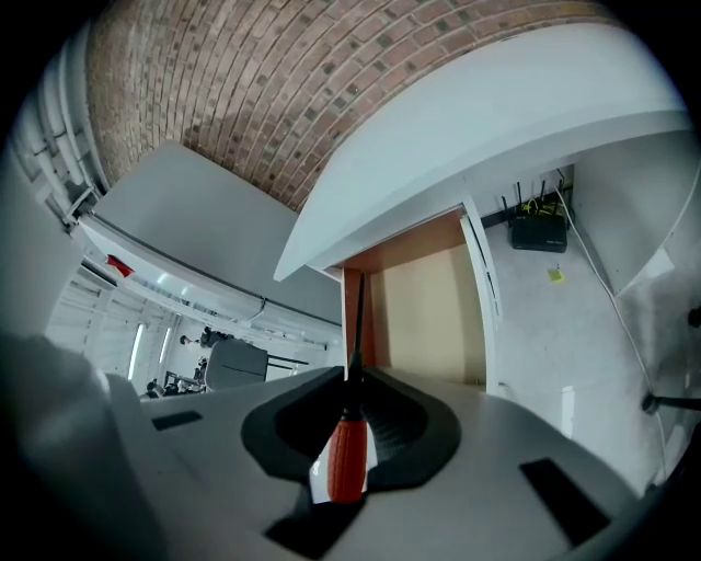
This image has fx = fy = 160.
[request] Find the open drawer and give the pixel.
[reply] (429, 312)
